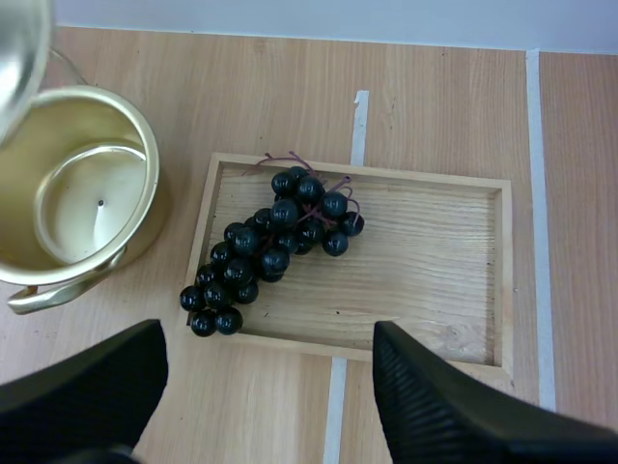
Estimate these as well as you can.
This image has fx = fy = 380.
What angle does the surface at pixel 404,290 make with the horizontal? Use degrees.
0
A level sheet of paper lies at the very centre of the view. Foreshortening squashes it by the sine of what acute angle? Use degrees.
75
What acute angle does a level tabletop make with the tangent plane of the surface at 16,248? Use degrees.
82
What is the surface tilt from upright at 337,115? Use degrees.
90
